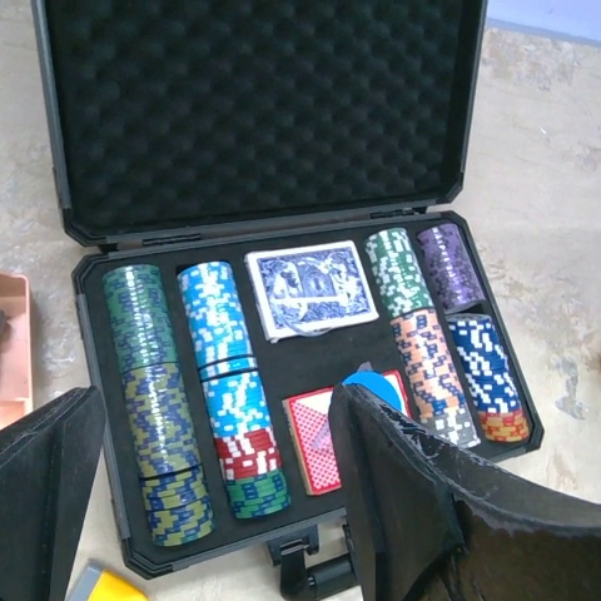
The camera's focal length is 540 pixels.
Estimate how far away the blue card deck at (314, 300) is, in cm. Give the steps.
Actual size ≈ 6.6 cm
Endpoints: (303, 248), (322, 332)
Apparent size = sqrt((322 - 303)^2 + (332 - 248)^2) = 86 px
Depth = focal length * actual size / apparent size = 540 * 6.6 / 86 = 41.4 cm
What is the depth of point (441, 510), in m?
0.076
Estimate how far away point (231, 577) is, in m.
0.376
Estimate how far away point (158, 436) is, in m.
0.327
